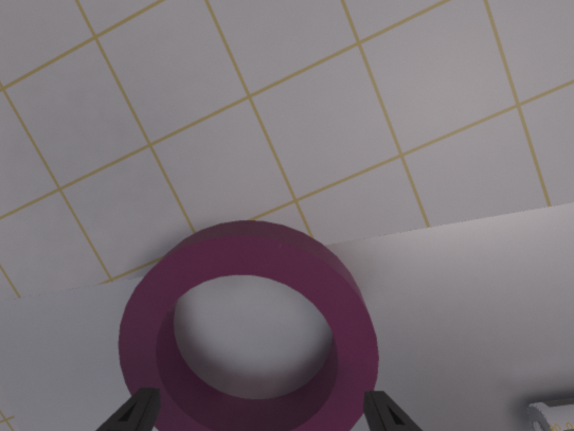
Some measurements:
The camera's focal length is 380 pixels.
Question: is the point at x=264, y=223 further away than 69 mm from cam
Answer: Yes.

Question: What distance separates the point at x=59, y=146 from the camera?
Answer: 160 mm.

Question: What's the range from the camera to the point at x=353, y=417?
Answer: 159 mm.

